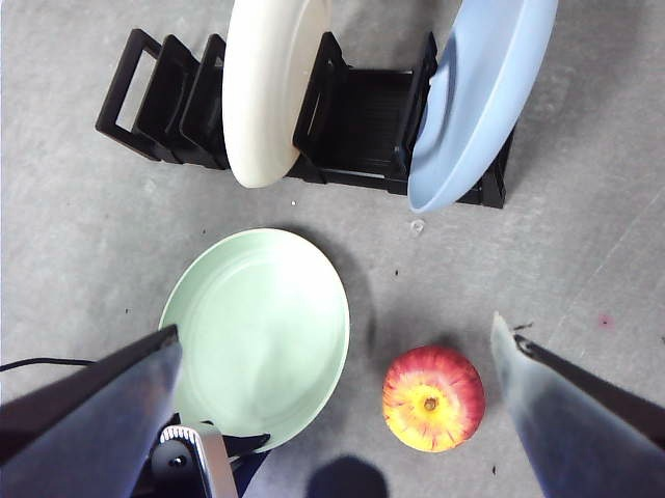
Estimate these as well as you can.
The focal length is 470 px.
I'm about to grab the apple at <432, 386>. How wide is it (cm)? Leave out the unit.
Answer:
6.7
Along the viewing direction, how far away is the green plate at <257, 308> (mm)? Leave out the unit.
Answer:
448
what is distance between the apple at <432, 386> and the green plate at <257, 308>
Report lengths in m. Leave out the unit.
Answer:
0.199
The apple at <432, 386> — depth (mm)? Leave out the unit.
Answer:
312
